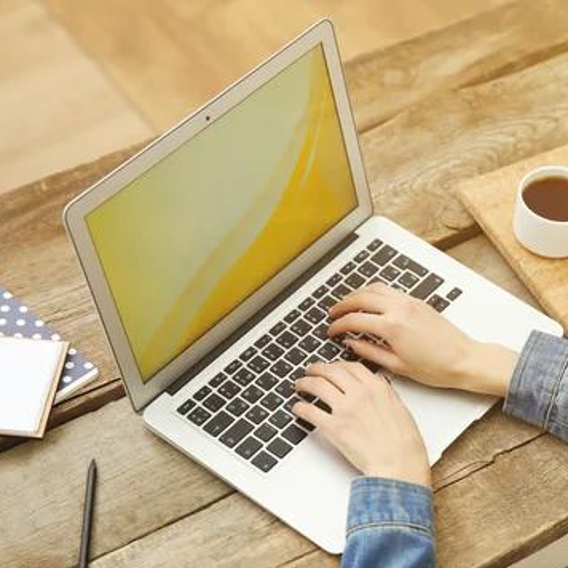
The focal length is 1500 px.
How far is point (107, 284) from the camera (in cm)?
131.0
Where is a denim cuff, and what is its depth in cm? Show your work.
Position in the image: (538, 378)
Endpoints: (522, 418), (554, 337)
Apparent size = sqrt((554 - 522)^2 + (418 - 337)^2) = 87 px
Actual size ≈ 8.1 cm
Distance from the camera = focal length * actual size / apparent size = 1500 * 8.1 / 87 = 139.7 cm
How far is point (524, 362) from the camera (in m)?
1.398
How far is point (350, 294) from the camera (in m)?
1.456
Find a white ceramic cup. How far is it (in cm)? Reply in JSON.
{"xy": [552, 230], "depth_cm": 147.7}
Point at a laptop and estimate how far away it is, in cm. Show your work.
Position in the image: (265, 284)
Endpoints: (217, 98), (337, 552)
Apparent size = sqrt((337 - 217)^2 + (552 - 98)^2) = 470 px
Actual size ≈ 43.9 cm
Distance from the camera = focal length * actual size / apparent size = 1500 * 43.9 / 470 = 140.1 cm
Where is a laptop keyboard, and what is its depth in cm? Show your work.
Position in the image: (286, 358)
Endpoints: (216, 437), (410, 259)
Apparent size = sqrt((410 - 216)^2 + (437 - 259)^2) = 263 px
Actual size ≈ 25.0 cm
Distance from the camera = focal length * actual size / apparent size = 1500 * 25.0 / 263 = 142.6 cm
